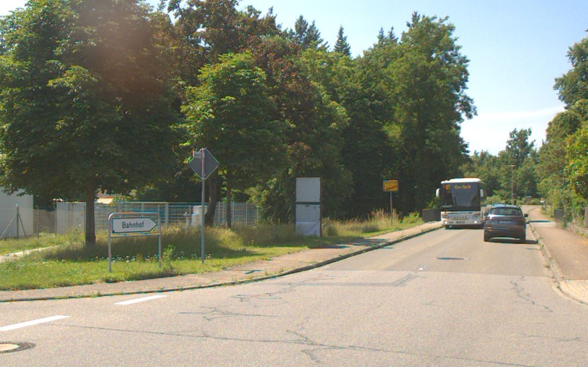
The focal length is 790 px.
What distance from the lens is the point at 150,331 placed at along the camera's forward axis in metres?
9.78

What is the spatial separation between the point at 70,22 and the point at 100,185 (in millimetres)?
5533

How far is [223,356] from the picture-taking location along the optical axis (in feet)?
26.5

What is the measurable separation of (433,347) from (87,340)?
13.1 ft

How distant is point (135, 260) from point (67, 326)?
12.5m

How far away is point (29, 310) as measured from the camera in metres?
11.8

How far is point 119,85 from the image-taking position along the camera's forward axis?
23.9 m

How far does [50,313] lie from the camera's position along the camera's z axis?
38.0 ft

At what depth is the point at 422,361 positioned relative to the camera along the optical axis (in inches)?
310

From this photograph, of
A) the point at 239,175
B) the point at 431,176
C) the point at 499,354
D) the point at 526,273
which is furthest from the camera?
the point at 431,176

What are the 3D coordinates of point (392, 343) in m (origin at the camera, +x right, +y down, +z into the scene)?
(1.10, 1.71, 8.85)

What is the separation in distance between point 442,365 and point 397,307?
184 inches

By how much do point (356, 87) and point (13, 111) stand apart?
1910 inches

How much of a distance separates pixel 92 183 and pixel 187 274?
28.3ft

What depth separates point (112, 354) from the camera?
814cm

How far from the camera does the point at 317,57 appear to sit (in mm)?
77598

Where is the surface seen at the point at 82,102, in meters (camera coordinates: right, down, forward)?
(-6.26, -2.28, 23.17)

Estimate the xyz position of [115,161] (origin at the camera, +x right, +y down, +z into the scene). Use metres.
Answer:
(-5.41, -0.65, 23.72)

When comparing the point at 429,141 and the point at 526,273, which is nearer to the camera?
the point at 526,273

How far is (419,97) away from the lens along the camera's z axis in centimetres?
7084

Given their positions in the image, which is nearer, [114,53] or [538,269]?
[538,269]

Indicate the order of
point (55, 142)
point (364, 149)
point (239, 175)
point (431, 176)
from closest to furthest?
point (55, 142) → point (239, 175) → point (364, 149) → point (431, 176)

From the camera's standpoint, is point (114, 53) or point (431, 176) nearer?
point (114, 53)
